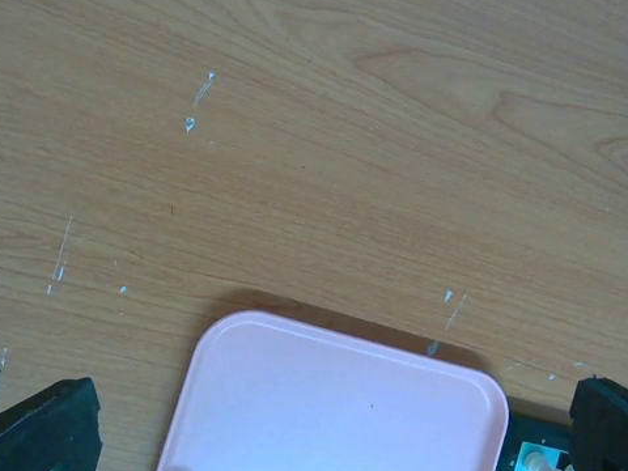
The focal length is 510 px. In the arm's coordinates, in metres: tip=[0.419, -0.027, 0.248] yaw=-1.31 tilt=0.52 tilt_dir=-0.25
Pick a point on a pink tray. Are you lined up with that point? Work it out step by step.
Pink tray: pixel (312, 432)
Where the gripper would land: (234, 287)
Gap right in the image: about 0.049 m
Gap up in the image: about -0.095 m
Image right, in the arm's axes = (cos(yaw), sin(yaw)) = (cos(-1.31), sin(-1.31)) = (0.258, -0.966)
Image up, in the arm's axes = (-sin(yaw), cos(yaw)) = (0.966, 0.258)
Move = gap right * image right + gap up * image up = 0.049 * (0.258, -0.966) + (-0.095) * (0.966, 0.258) = (-0.079, -0.072) m
Goal = tip + move = (0.419, -0.027) + (-0.079, -0.072) = (0.340, -0.099) m
Length of the move = sqrt((-0.079)^2 + (-0.072)^2) = 0.107 m
Lined up (within 0.02 m)? 0.107 >= 0.02, so no
